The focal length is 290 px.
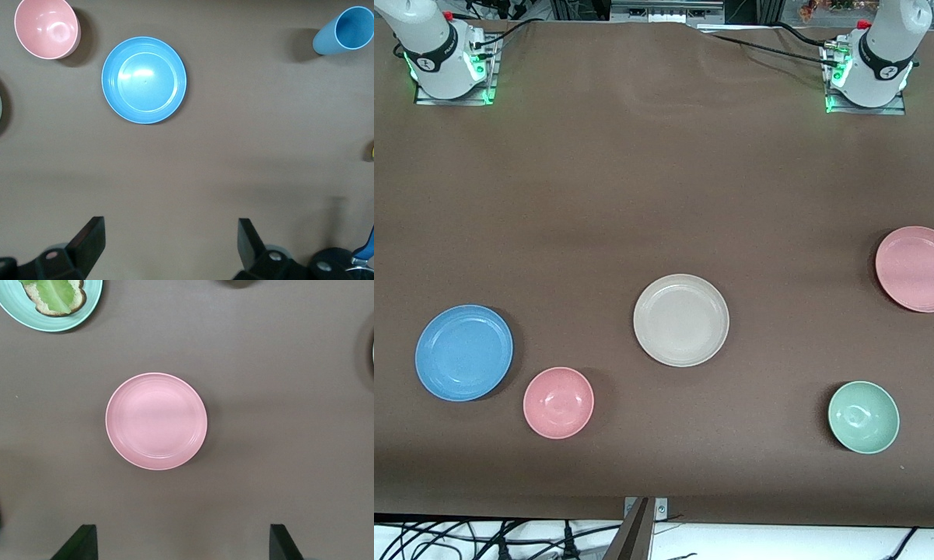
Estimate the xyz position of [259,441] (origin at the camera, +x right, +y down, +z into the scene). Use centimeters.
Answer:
(15.2, 4.5, 60.3)

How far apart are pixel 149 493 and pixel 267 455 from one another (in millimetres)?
270

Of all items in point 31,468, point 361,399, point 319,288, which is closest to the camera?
point 319,288

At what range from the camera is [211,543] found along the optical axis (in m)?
0.67

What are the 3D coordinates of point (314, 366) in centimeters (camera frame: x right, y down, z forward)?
(25.0, -10.4, 56.0)

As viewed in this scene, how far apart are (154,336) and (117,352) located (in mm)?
78

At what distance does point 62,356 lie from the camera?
574 millimetres

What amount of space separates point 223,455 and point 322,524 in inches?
11.25

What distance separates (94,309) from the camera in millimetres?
536

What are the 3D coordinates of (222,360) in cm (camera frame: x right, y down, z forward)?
(6.8, -11.6, 56.5)

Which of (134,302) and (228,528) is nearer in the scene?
(134,302)

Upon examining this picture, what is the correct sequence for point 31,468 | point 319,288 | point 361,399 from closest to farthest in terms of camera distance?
point 319,288, point 361,399, point 31,468

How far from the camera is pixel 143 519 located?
66.0 cm

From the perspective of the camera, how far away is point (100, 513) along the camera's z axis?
0.66 m

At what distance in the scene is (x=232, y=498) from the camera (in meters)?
0.64

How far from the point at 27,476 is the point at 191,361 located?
430mm

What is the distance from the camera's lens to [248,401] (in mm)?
583

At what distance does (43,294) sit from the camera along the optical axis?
511 mm

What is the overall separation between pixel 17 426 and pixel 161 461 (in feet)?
0.99

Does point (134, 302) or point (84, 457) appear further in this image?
point (84, 457)

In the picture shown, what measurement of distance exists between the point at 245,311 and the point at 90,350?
0.30m

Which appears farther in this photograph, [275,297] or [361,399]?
[361,399]

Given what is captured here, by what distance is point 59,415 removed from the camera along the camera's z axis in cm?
60.5
